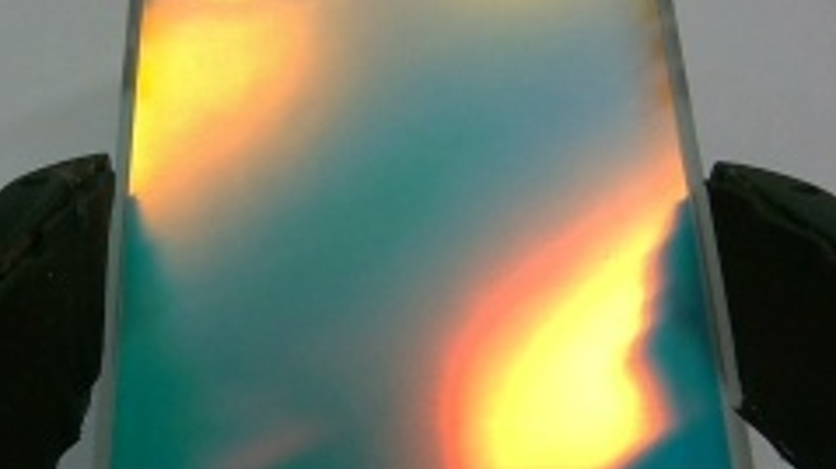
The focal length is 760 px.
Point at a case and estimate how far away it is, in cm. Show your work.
Position in the image: (418, 218)
Edges: (120, 189), (697, 189)
Apparent span = 697 − 120 = 577 px
Real span ≈ 6.3 cm
Distance from the camera = focal length × real span / apparent span = 760 × 6.3 / 577 = 8.3 cm
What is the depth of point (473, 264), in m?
0.080
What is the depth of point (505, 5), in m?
0.088
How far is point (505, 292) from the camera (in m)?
0.079
